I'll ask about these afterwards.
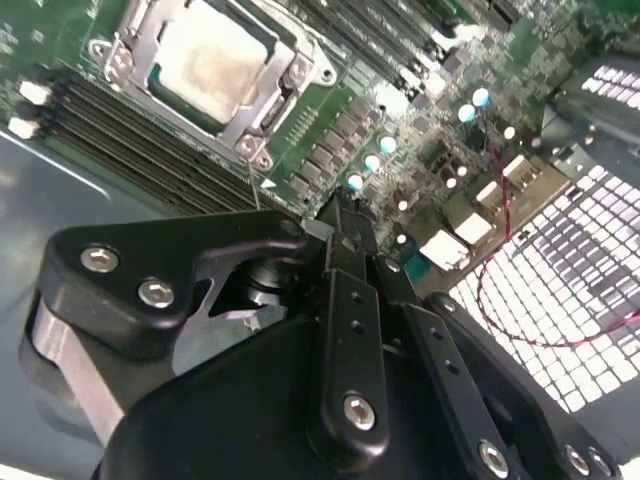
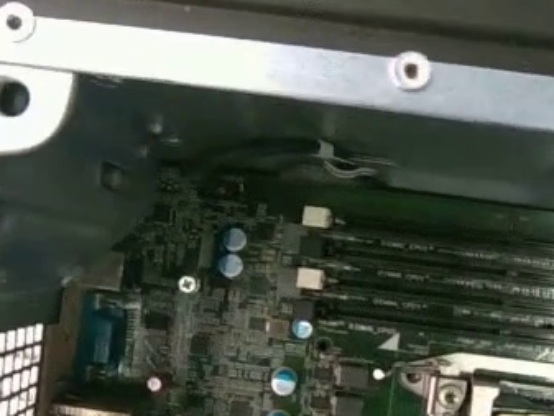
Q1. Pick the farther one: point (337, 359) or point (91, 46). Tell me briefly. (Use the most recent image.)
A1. Farther: point (337, 359)

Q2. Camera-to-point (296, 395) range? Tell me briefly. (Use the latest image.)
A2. 0.224 meters or so.

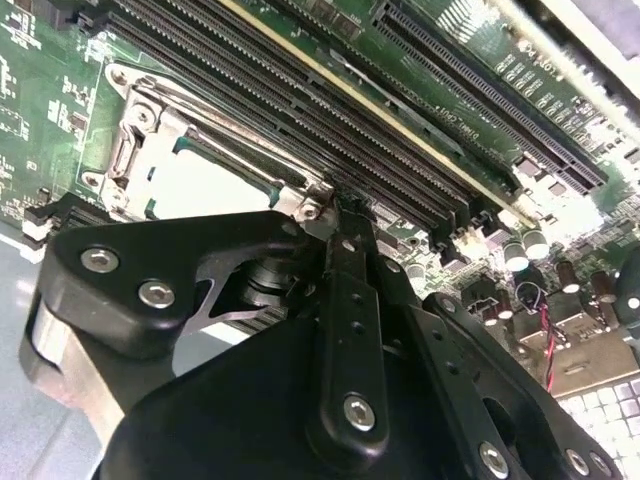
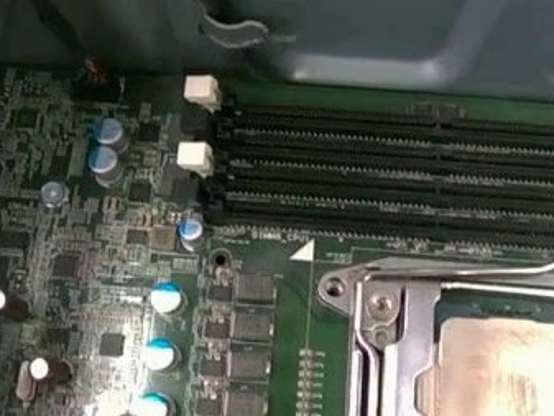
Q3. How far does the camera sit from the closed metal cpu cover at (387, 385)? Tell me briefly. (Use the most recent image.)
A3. 0.165 meters from the camera.

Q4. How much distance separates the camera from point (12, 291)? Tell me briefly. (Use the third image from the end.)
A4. Maybe 0.150 meters.

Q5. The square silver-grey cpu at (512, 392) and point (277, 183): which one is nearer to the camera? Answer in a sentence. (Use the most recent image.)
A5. The square silver-grey cpu at (512, 392) is in front.

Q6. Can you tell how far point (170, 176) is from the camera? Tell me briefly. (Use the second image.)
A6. 0.228 meters or so.

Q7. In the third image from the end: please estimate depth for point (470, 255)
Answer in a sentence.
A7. Point (470, 255) sits about 0.225 meters away.

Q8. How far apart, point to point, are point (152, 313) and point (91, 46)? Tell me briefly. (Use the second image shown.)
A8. roughly 0.157 meters

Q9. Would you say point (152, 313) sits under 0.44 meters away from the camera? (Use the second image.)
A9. yes

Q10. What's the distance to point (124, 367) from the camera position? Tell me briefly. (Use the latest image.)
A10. Looks like 0.172 meters.

